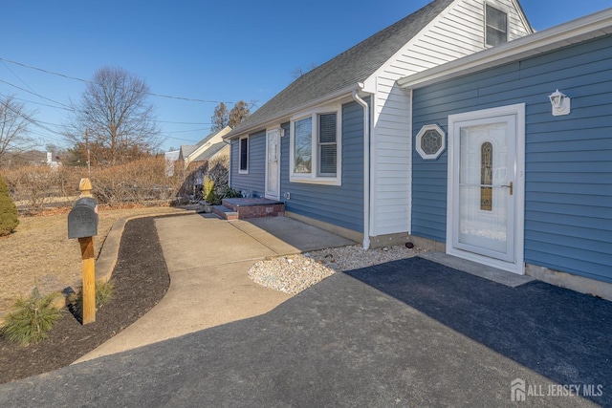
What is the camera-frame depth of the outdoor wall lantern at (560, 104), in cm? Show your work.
Edge pixels: (558, 89), (558, 116)
True size parallel to the image plane ≈ 31.7 cm
Apparent size = 116 - 89 = 27 px
Focal length ≈ 310 px
Distance = focal length · true size / apparent size = 310 · 31.7 / 27 = 364.0 cm
